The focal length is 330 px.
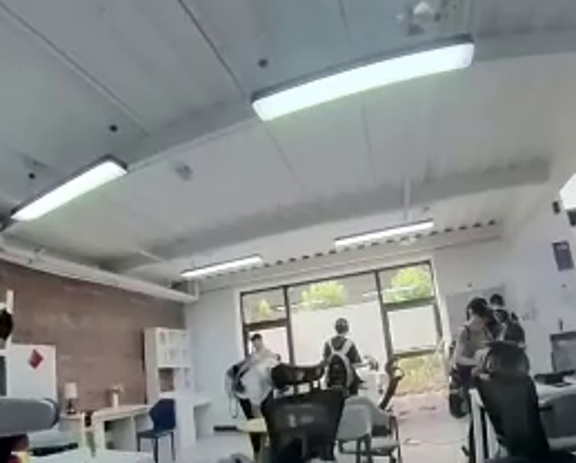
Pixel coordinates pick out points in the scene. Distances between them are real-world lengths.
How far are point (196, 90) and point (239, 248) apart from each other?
105.56 inches

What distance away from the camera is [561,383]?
1728 mm

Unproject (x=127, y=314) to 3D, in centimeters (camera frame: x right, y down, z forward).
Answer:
(-248.4, 122.4, 474.3)

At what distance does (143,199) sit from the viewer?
3213mm

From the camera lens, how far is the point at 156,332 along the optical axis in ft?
15.742

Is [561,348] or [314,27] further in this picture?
[561,348]

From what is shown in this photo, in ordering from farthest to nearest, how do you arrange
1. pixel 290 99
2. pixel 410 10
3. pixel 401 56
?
1. pixel 290 99
2. pixel 401 56
3. pixel 410 10

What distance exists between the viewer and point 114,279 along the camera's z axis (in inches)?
170.04

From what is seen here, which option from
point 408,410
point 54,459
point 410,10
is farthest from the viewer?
point 408,410

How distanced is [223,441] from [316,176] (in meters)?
3.881

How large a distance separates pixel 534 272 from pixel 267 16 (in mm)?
4700

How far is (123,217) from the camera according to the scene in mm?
3468

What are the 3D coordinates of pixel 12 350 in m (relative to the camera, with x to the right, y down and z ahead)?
(-2.637, 1.019, 2.487)

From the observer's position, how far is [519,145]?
291.5 centimetres

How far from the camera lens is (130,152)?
240.3 centimetres

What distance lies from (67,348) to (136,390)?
134.2cm

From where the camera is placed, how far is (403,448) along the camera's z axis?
10.316 ft

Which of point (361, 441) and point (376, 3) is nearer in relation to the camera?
point (376, 3)

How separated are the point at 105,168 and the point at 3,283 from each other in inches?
94.64

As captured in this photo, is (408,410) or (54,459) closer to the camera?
(54,459)

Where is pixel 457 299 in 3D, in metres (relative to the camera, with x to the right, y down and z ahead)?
(2.352, 0.872, 4.310)

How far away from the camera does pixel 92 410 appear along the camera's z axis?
3.542 meters

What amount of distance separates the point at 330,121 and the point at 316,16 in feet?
2.970
